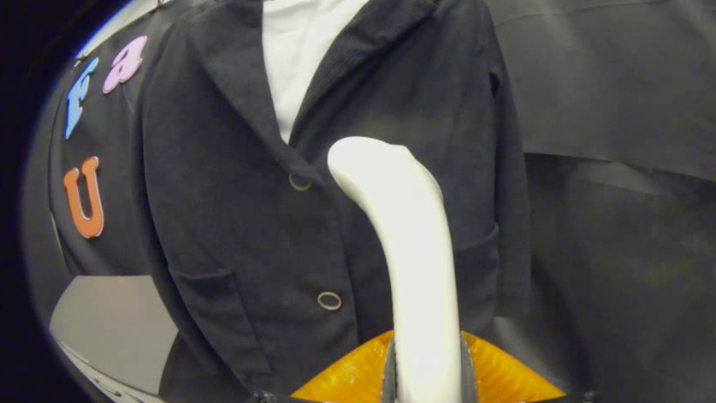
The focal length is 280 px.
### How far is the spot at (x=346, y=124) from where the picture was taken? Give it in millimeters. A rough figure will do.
Looks like 231 millimeters.

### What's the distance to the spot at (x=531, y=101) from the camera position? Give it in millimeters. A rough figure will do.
Somewhere near 445 millimeters.

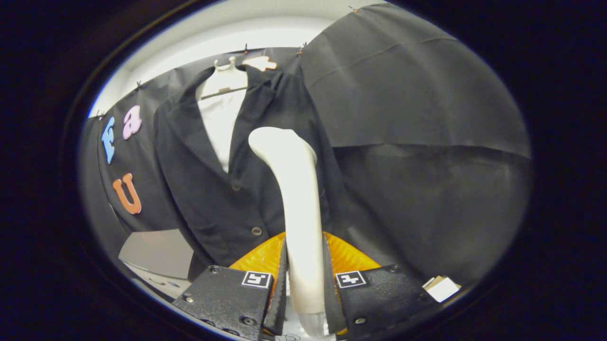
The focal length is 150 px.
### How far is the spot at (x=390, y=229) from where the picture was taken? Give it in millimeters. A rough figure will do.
Looks like 563 millimeters.

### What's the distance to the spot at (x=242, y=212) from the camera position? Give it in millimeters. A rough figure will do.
Somewhere near 301 millimeters.

